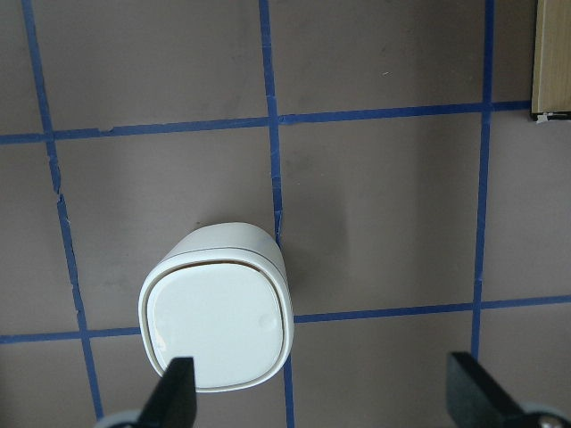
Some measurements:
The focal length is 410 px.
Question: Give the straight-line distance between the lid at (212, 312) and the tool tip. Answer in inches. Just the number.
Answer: 7.9

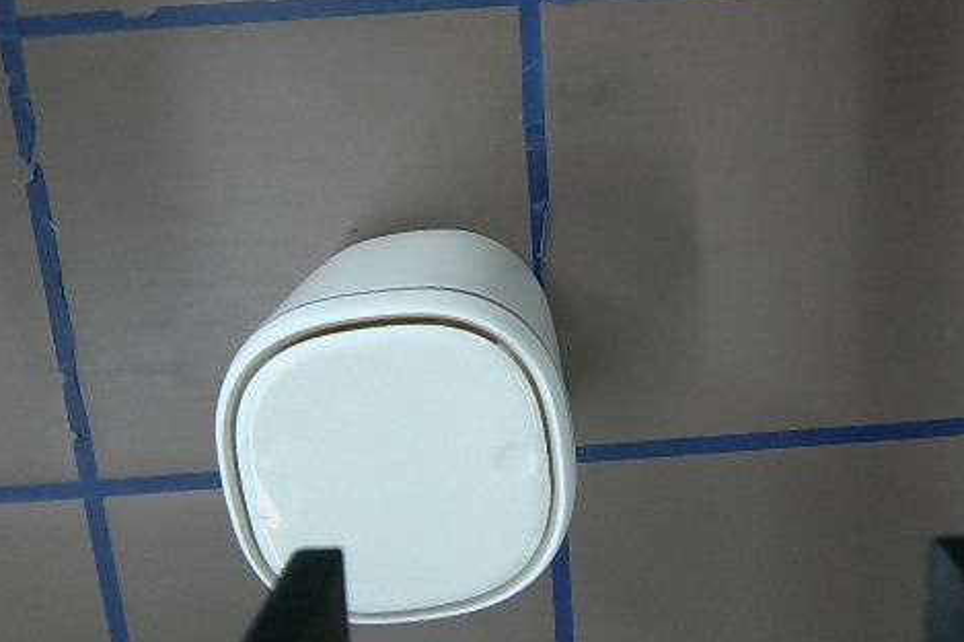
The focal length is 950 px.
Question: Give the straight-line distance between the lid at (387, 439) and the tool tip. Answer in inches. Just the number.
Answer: 7.8

